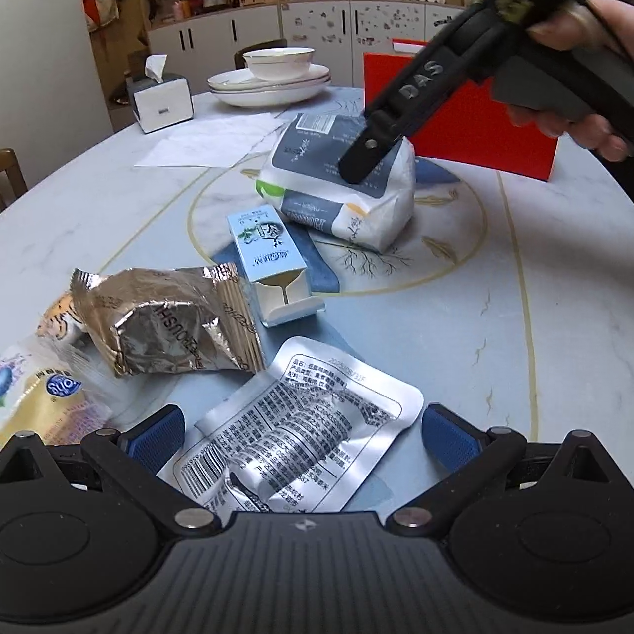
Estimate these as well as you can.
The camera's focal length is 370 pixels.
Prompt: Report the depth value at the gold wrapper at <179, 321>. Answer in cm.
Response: About 15.8 centimetres from the camera.

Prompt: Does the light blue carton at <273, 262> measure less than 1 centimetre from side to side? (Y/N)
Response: N

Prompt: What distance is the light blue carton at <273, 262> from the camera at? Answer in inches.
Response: I'd estimate 7.4 inches.

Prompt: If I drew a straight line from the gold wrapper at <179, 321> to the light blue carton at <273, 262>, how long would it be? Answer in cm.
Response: ~5.7 centimetres

